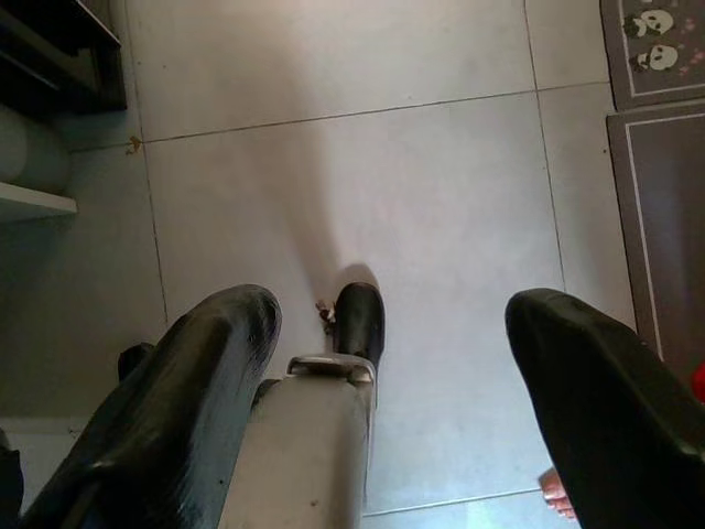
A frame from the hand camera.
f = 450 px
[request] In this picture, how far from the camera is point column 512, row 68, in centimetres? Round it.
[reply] 65 centimetres.
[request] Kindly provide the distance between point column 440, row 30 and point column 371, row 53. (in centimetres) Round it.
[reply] 11 centimetres.
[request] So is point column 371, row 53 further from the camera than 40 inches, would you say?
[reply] No.
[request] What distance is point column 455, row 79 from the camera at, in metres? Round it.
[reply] 0.65 metres.
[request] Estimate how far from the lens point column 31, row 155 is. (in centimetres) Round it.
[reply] 56 centimetres.
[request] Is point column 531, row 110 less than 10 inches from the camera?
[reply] No.
